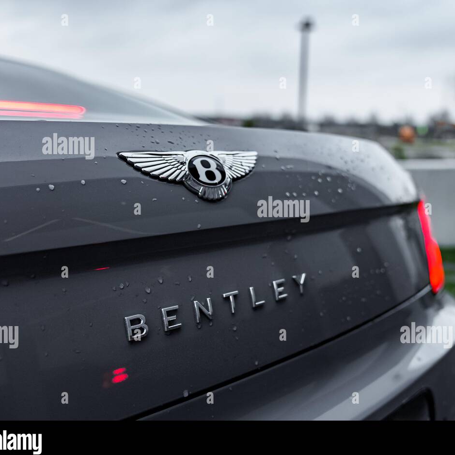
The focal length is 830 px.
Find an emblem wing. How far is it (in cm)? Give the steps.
Pixel: (159, 164)
Edges: (119, 157), (186, 169)
Size in the image = sqrt((186 - 119)^2 + (169 - 157)^2) = 68 px
Real size: about 8.9 cm
Depth = focal length * real size / size in the image = 830 * 8.9 / 68 = 108.6 cm
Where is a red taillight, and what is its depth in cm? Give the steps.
Pixel: (431, 251)
Edges: (421, 201), (440, 290)
Size in the image = sqrt((440 - 421)^2 + (290 - 201)^2) = 91 px
Real size: about 16.2 cm
Depth = focal length * real size / size in the image = 830 * 16.2 / 91 = 147.8 cm
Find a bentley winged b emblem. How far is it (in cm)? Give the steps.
Pixel: (196, 169)
Edges: (119, 156), (249, 172)
Size in the image = sqrt((249 - 119)^2 + (172 - 156)^2) = 131 px
Real size: about 17.5 cm
Depth = focal length * real size / size in the image = 830 * 17.5 / 131 = 110.9 cm
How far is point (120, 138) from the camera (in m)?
1.096
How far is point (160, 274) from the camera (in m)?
1.069
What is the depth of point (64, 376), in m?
1.002
